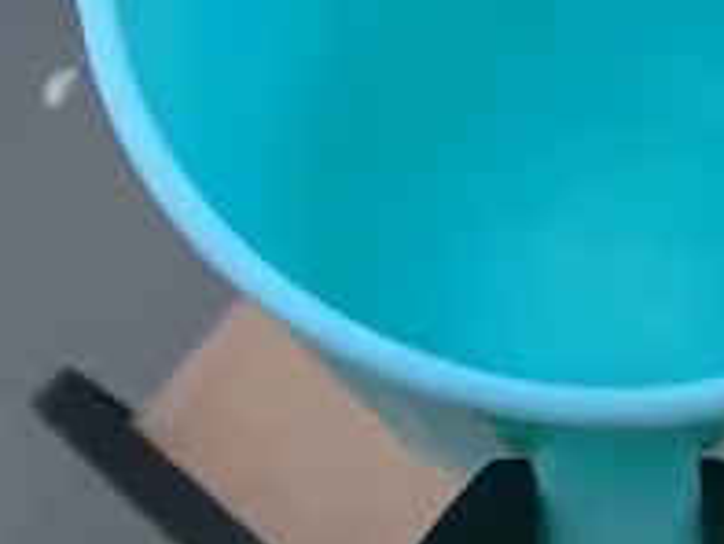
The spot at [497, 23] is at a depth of 15 centimeters.
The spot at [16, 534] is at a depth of 132 centimeters.
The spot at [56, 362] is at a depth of 139 centimeters.
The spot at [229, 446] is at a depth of 26 centimeters.
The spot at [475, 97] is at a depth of 15 centimeters.
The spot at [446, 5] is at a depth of 14 centimeters.
